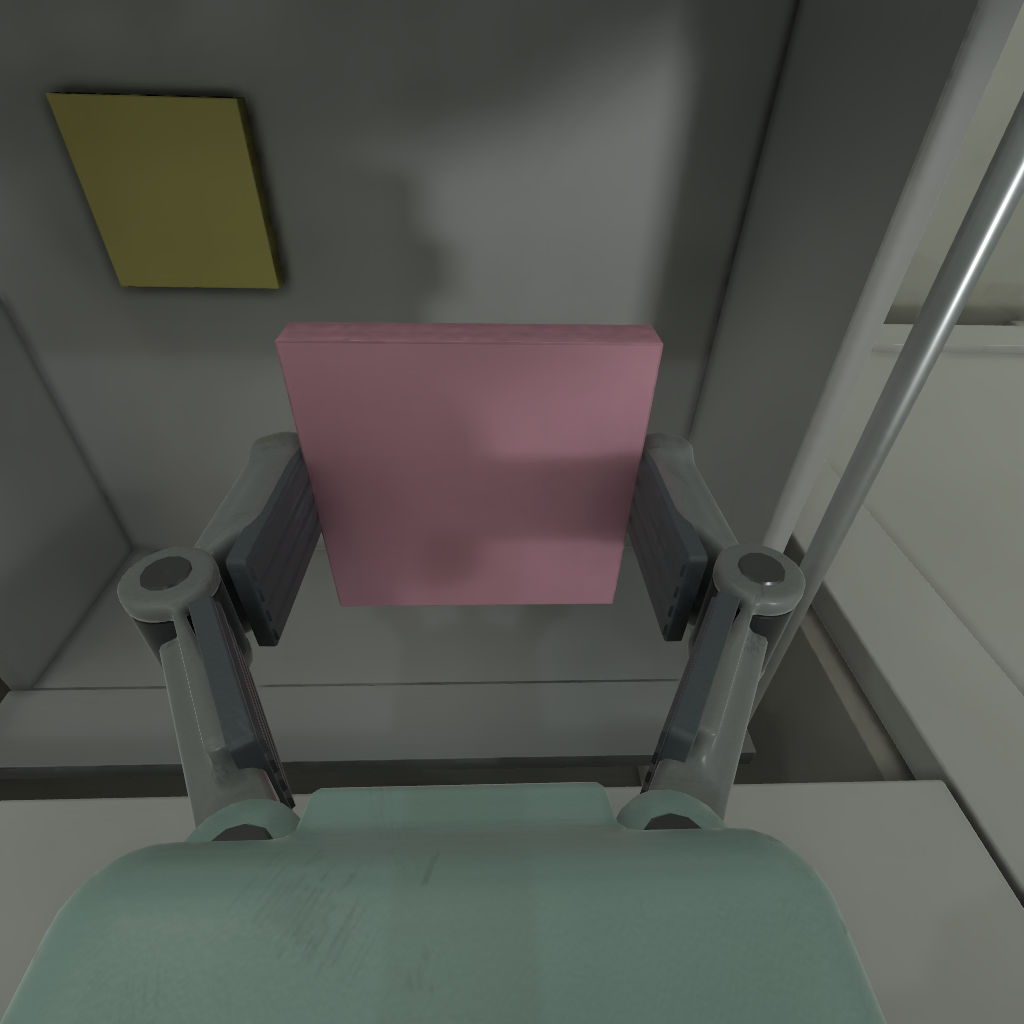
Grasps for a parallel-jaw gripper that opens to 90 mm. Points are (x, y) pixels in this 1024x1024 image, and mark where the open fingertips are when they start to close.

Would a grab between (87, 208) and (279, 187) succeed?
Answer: Yes

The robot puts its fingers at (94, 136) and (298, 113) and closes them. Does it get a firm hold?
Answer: No

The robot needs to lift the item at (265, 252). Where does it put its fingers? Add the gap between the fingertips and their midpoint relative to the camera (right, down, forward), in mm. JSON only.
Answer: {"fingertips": [[81, 196], [281, 198]], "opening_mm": 90, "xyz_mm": [-151, -144, 260]}

